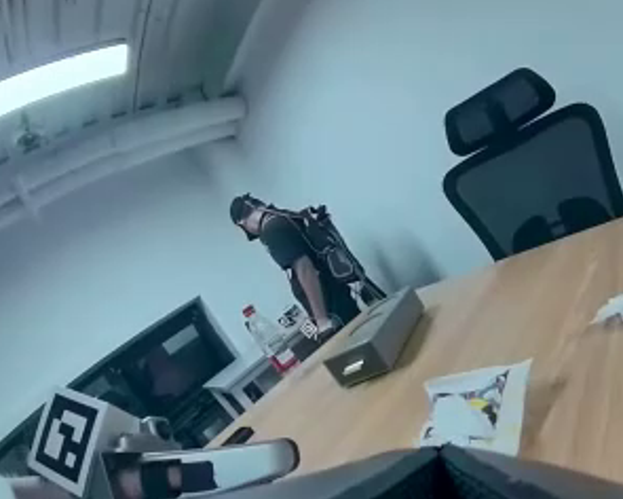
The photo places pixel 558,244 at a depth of 0.51 m.
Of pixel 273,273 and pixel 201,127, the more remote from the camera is pixel 273,273.
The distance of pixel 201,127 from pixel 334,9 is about 1.45 m.
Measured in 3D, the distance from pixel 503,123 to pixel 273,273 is 2.52 m.
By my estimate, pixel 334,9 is 1.67 m from the camera.
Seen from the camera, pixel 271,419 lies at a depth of 0.67 m.
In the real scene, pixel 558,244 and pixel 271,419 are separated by 0.72 m, point to point.
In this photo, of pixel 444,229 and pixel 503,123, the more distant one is pixel 444,229.
